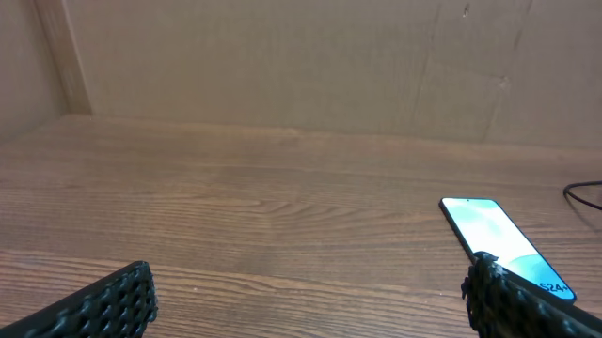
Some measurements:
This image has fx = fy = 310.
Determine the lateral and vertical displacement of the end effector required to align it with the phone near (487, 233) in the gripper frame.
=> Right by 22 centimeters and down by 15 centimeters
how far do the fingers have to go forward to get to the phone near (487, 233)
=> 22 centimeters
